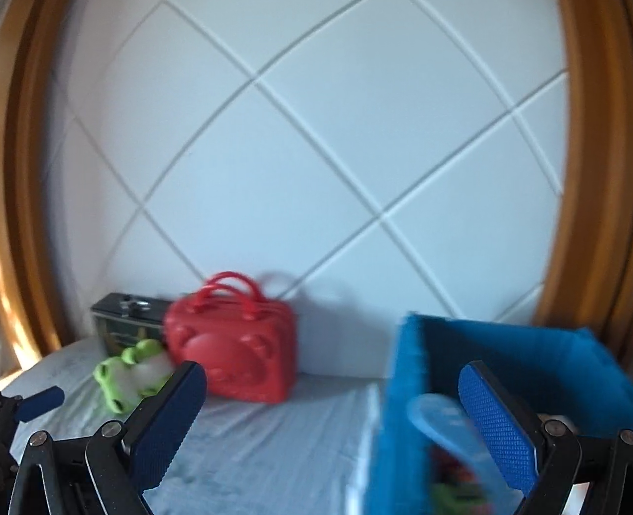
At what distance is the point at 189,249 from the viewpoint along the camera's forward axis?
2.414 feet

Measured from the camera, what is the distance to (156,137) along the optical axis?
666 mm

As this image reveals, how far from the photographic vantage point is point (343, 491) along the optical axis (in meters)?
0.449

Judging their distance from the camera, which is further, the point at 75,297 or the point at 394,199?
the point at 75,297

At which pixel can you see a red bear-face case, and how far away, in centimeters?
[233,349], 60.2 centimeters

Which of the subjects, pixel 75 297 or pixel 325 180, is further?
pixel 75 297

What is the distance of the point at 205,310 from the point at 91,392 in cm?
43.8

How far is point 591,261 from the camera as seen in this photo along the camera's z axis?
0.466m

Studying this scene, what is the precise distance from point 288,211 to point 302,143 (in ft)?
0.498

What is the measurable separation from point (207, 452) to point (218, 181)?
1.963 feet

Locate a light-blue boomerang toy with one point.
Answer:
(444, 426)

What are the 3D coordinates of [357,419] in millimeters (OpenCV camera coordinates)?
(92, 381, 644)

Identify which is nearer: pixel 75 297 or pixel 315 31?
pixel 315 31

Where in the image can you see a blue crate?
(399, 451)

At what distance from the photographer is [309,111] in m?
0.598

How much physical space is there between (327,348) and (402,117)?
567 millimetres

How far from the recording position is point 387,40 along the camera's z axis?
522 mm

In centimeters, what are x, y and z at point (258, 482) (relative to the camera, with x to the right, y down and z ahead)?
(-11.7, 42.4, 46.2)

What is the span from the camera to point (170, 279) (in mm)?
772

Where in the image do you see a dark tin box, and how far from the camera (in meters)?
[124, 319], 0.688 meters

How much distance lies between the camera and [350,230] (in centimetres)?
65.4

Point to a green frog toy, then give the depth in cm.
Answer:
[129, 377], 54.9 cm
